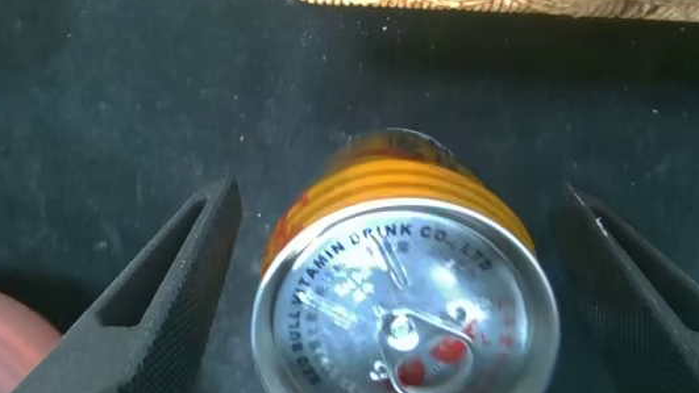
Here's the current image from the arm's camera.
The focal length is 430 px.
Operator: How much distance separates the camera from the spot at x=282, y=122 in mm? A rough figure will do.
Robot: Somewhere near 161 mm.
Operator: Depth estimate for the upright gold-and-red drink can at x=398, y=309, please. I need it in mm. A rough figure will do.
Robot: I'd estimate 80 mm.
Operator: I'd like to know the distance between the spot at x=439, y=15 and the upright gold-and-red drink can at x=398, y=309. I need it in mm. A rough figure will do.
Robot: Straight line: 110 mm.
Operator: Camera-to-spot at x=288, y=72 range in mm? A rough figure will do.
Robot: It's about 156 mm away.
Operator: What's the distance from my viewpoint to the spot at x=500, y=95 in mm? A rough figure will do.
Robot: Maybe 152 mm.
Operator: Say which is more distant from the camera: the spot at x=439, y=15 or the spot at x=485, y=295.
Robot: The spot at x=439, y=15, it's more distant.
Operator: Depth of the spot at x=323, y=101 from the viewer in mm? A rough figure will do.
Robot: Estimated at 158 mm.
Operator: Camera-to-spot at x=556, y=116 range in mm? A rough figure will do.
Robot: Roughly 152 mm.
